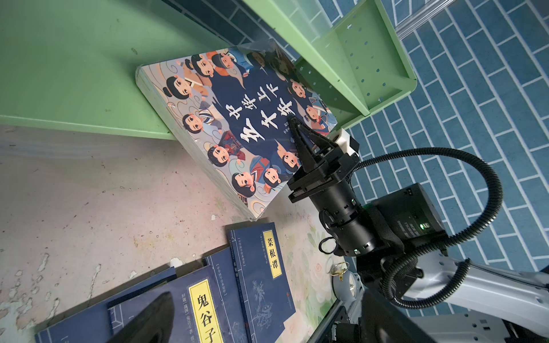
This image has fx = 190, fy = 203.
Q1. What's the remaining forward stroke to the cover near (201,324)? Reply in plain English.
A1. The cover near (201,324) lies ahead of the gripper tips, along the gripper axis, by 100 millimeters.

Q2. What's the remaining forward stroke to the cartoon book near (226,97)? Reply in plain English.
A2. The cartoon book near (226,97) lies ahead of the gripper tips, along the gripper axis, by 182 millimeters.

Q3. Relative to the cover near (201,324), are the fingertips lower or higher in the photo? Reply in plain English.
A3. In the photo, the fingertips appear higher than the cover near (201,324).

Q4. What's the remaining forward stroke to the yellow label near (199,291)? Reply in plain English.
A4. The yellow label near (199,291) lies ahead of the gripper tips, along the gripper axis, by 129 millimeters.

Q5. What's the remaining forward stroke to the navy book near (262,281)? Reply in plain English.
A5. The navy book near (262,281) lies ahead of the gripper tips, along the gripper axis, by 199 millimeters.

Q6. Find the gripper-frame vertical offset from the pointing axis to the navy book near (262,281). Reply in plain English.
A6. The up/down move of the end effector in its own frame that lines it up with the navy book near (262,281) is 235 millimeters down.

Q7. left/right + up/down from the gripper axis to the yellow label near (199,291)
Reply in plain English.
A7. The in-plane displacement from the gripper axis to the yellow label near (199,291) amounts to 96 millimeters to the left and 165 millimeters down.

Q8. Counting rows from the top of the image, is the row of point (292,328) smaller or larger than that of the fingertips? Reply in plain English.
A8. The row number is larger for point (292,328).

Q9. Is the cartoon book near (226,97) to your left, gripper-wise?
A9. Yes.

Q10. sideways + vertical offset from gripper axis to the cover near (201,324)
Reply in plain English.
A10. To face the cover near (201,324) head-on, the hand should translate 89 millimeters to the left and 191 millimeters down.

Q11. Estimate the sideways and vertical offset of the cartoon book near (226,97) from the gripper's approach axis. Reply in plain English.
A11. The sideways and vertical offset from the gripper's axis to the cartoon book near (226,97) is 45 millimeters to the left and 75 millimeters up.

